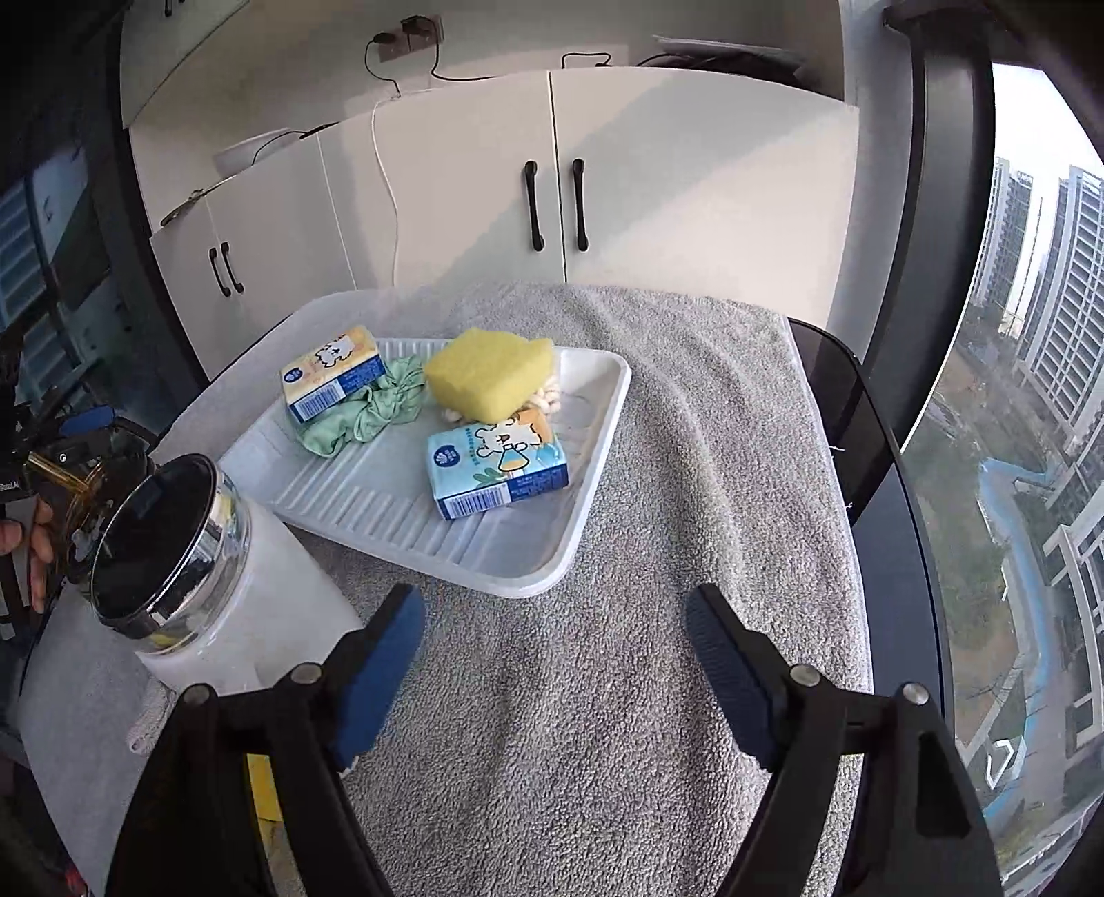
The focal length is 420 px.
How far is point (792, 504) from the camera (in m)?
0.226
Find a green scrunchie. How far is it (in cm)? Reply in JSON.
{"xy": [377, 411], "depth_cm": 27.6}
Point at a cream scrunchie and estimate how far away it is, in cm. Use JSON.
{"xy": [546, 399], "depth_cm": 26.9}
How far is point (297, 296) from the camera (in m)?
0.673
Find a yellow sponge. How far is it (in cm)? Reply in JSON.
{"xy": [492, 373], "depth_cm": 24.2}
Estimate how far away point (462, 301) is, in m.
0.457
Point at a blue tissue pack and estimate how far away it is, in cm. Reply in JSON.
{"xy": [495, 461], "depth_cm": 22.8}
